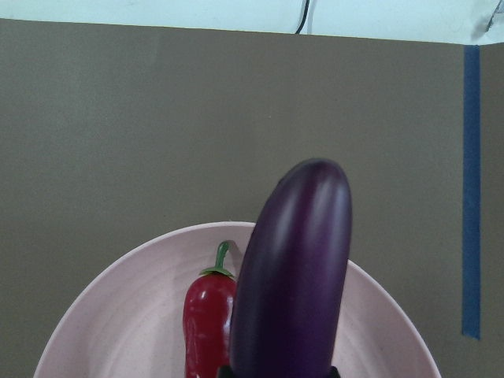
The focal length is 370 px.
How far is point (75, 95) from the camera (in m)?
0.283
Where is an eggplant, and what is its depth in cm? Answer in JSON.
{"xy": [289, 289], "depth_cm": 11.1}
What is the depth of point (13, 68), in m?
0.297
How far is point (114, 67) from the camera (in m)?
0.286
